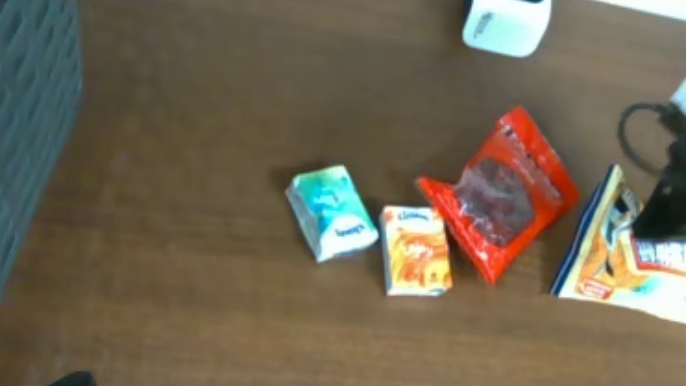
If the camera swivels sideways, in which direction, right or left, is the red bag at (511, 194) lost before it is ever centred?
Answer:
left
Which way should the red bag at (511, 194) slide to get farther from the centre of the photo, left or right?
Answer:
right
